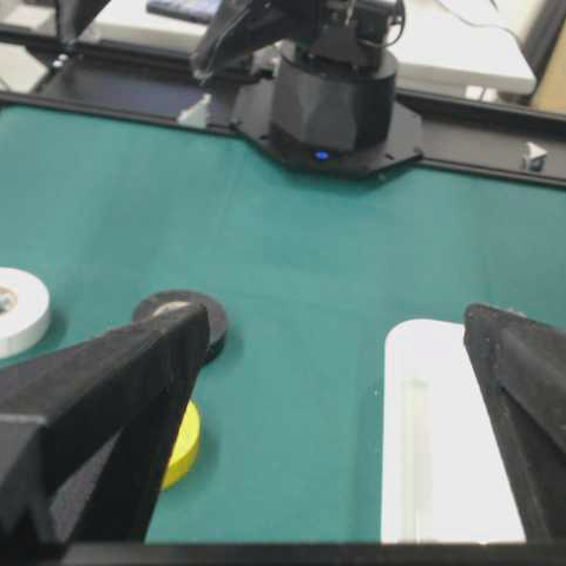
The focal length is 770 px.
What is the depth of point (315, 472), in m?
0.469
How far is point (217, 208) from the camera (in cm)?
68.3
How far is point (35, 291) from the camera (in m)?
0.530
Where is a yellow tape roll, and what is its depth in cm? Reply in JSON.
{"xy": [185, 451], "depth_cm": 44.1}
